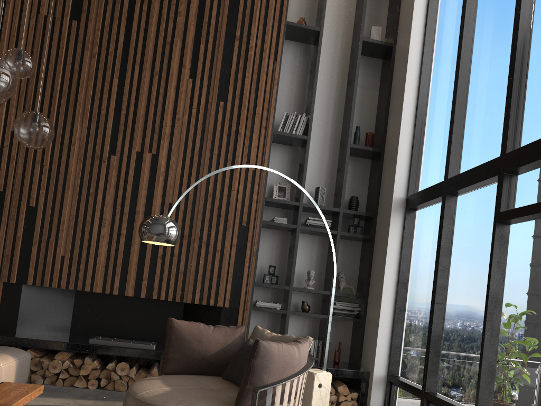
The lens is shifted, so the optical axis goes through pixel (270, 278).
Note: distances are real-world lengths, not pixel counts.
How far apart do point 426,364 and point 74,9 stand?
17.4 ft

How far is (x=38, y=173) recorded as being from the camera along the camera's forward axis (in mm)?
4985

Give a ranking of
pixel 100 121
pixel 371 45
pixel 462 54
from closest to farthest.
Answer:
pixel 462 54 < pixel 100 121 < pixel 371 45

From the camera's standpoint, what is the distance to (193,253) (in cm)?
522

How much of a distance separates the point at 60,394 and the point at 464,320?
3.86 meters

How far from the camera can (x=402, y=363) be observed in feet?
17.0

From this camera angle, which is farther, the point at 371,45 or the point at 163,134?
the point at 371,45

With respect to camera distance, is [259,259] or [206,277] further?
[259,259]

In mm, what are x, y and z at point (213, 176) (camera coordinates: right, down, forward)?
(-653, -1162, 5268)

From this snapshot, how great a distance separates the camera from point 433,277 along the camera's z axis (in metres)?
4.72

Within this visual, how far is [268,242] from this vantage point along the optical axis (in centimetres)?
586

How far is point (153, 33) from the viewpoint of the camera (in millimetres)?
5209

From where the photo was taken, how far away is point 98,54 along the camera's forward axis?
16.8ft

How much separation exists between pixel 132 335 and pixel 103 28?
3.49 metres

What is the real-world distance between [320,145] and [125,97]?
7.98 ft

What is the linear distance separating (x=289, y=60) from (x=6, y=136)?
11.4 feet

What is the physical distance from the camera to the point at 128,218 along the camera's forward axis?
5127 mm

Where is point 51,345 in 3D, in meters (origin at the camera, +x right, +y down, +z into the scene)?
(-2.28, 0.70, 4.81)

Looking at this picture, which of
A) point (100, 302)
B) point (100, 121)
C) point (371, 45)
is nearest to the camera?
point (100, 121)

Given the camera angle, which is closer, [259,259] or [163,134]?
[163,134]

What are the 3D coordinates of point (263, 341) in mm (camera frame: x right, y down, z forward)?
(-49, 434, 3167)

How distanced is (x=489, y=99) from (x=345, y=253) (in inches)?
97.6

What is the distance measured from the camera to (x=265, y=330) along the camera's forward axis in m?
4.32
